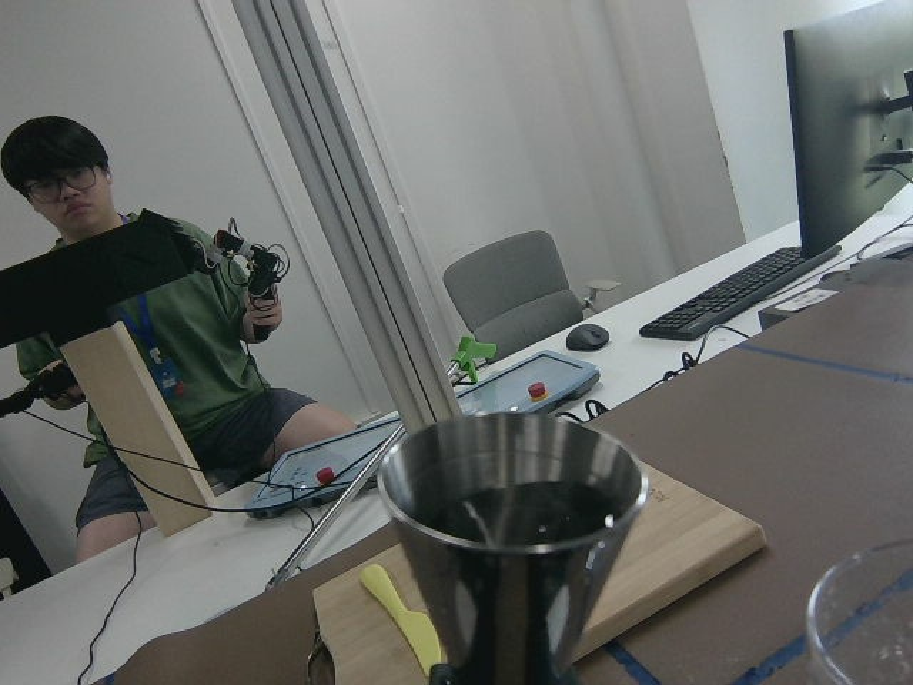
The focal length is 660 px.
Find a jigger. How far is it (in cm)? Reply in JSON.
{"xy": [515, 507], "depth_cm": 18.0}
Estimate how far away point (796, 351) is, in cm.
76.4
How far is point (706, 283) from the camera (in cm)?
149.2
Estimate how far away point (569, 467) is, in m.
0.178
